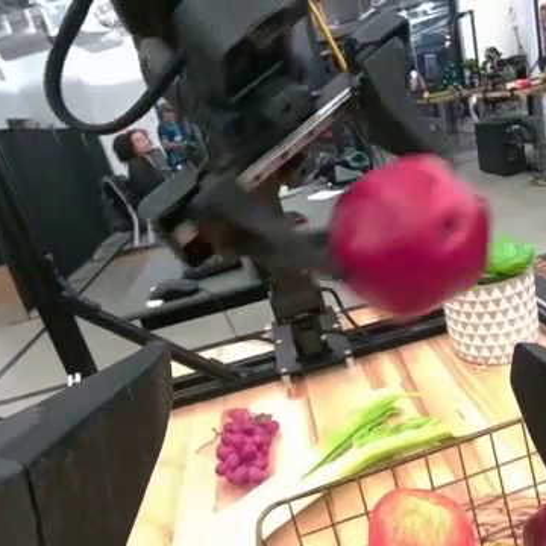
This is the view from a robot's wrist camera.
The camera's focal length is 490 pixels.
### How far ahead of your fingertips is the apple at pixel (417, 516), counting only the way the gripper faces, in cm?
15.9 centimetres

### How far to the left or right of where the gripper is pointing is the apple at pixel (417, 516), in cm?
right by 6.7 centimetres

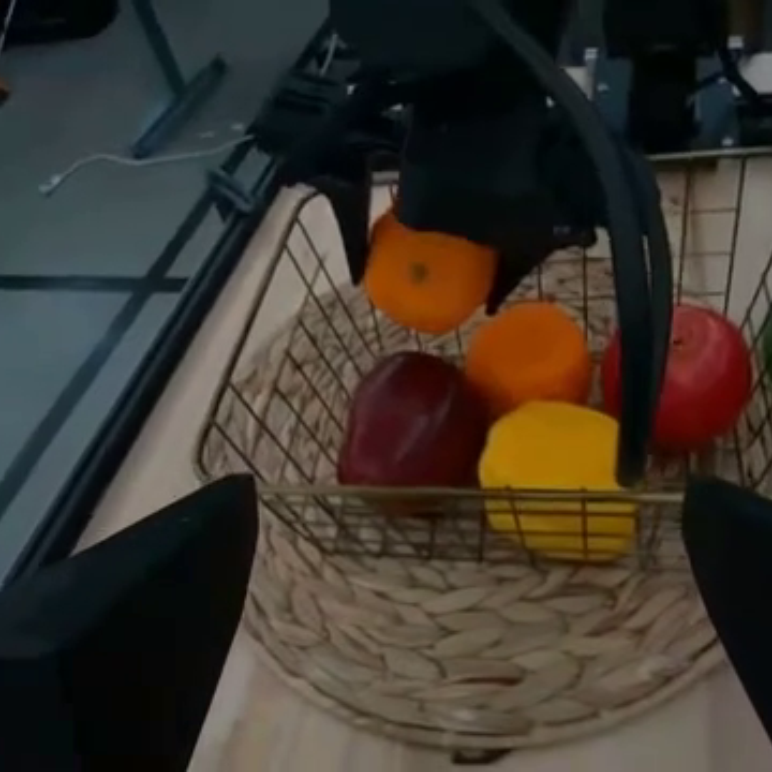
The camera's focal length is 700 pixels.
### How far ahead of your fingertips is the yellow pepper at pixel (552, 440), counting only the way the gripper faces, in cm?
22.0 centimetres

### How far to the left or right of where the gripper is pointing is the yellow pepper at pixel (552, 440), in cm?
right by 5.4 centimetres

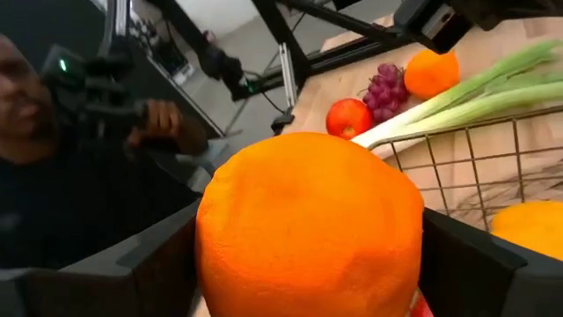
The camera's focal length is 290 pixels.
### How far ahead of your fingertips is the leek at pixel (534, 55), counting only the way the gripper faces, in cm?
29.2 centimetres

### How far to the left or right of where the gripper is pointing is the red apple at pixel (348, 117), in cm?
right by 9.5 centimetres

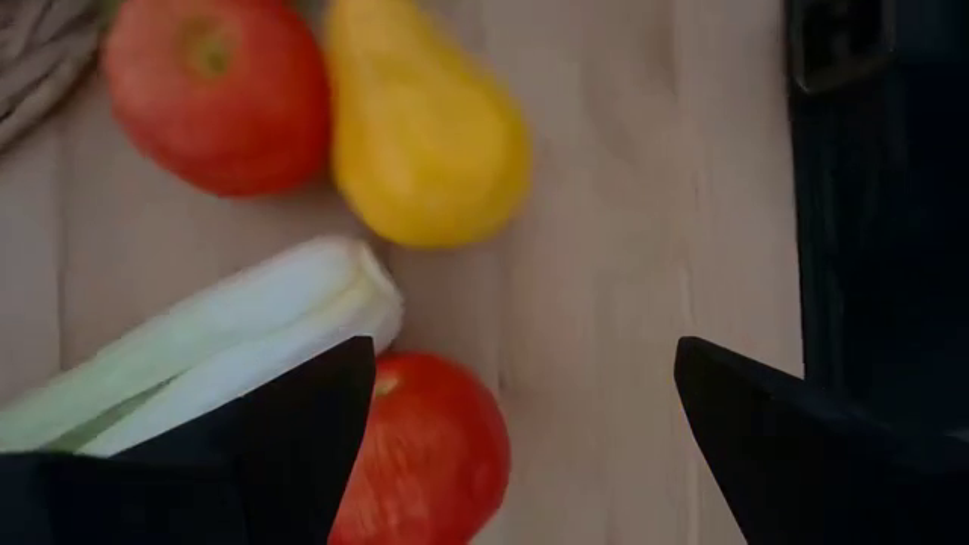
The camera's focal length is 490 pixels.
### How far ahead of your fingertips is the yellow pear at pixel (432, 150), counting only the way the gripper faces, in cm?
6.7 centimetres

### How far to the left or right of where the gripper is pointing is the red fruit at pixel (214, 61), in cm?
left by 9.8 centimetres

